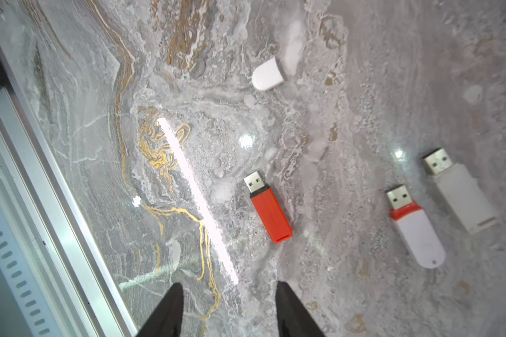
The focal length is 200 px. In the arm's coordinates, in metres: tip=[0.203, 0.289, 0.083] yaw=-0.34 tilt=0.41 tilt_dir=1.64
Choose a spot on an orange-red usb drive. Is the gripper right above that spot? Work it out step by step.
Orange-red usb drive: pixel (264, 201)
Spot straight below the gripper: (244, 236)
Gap right in the image ≈ 0.016 m
Gap up in the image ≈ 0.030 m
Image right, in the arm's axes = (cos(yaw), sin(yaw)) = (cos(-0.34), sin(-0.34)) = (0.943, -0.333)
Image up, in the arm's axes = (-sin(yaw), cos(yaw)) = (0.333, 0.943)
Move = gap right × image right + gap up × image up = 0.016 × (0.943, -0.333) + 0.030 × (0.333, 0.943) = (0.025, 0.023) m
Target = tip + move = (0.203, 0.289) + (0.025, 0.023) = (0.228, 0.312) m
Length of the move = √(0.025² + 0.023²) = 0.034 m
Lined up (within 0.02 m)? 0.034 ≥ 0.02, so no
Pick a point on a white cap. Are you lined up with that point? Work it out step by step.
White cap: pixel (266, 76)
Spot straight below the gripper: (244, 236)
Gap right in the image ≈ 0.015 m
Gap up in the image ≈ 0.113 m
Image right, in the arm's axes = (cos(yaw), sin(yaw)) = (cos(-0.34), sin(-0.34)) = (0.943, -0.333)
Image up, in the arm's axes = (-sin(yaw), cos(yaw)) = (0.333, 0.943)
Move = gap right × image right + gap up × image up = 0.015 × (0.943, -0.333) + 0.113 × (0.333, 0.943) = (0.052, 0.102) m
Target = tip + move = (0.203, 0.289) + (0.052, 0.102) = (0.255, 0.391) m
Length of the move = √(0.052² + 0.102²) = 0.114 m
Lined up (within 0.02 m)? 0.114 ≥ 0.02, so no
